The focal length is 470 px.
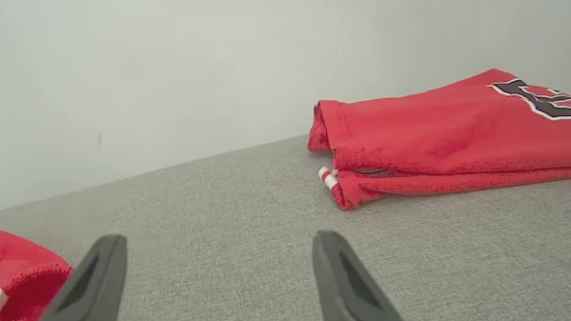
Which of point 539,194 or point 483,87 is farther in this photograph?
point 483,87

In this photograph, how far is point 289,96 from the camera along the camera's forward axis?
2.054 feet

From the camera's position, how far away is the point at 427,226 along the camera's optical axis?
28.7 cm

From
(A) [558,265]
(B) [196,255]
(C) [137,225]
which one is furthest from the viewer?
(C) [137,225]

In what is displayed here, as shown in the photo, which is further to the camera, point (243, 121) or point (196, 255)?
point (243, 121)

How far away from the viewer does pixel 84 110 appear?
58.6 cm

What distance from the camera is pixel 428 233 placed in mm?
282

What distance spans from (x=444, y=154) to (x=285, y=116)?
0.33 meters

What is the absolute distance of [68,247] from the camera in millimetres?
327

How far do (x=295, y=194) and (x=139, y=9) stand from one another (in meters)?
0.34

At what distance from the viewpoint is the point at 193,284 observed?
265mm

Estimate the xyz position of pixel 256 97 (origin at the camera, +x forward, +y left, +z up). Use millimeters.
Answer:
(620, 36, 80)

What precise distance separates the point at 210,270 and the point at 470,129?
7.97 inches

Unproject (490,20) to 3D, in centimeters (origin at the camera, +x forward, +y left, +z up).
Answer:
(63.7, -25.5, 17.1)

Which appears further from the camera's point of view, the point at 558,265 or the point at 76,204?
the point at 76,204

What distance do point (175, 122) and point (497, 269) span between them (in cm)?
45.5

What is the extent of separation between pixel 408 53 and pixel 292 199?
366 millimetres

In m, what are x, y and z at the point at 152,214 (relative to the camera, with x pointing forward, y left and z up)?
(0.353, 0.102, -0.041)

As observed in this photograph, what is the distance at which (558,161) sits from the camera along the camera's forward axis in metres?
0.31

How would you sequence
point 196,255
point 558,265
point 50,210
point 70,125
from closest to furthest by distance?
1. point 558,265
2. point 196,255
3. point 50,210
4. point 70,125

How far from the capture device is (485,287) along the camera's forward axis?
23.7 centimetres

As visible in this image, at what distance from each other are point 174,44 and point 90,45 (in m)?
0.10

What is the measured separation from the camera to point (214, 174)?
0.41 meters
